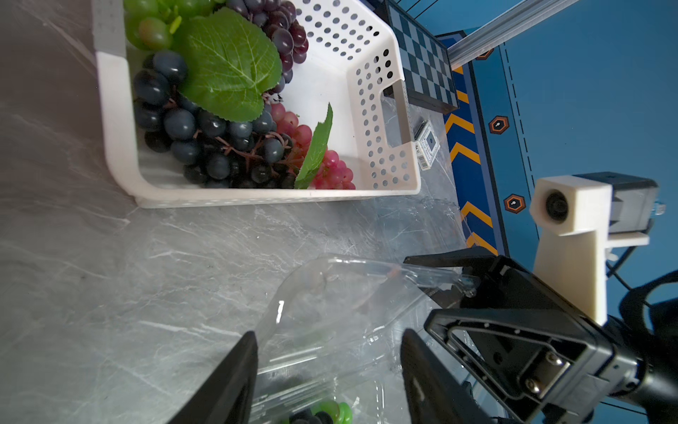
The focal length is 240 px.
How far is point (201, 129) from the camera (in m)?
0.16
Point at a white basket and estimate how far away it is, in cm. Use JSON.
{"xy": [351, 40], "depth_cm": 31.7}
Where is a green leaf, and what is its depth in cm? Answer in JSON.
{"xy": [231, 56], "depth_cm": 16.9}
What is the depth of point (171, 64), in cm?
14.6
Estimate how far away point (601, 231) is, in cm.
14.0
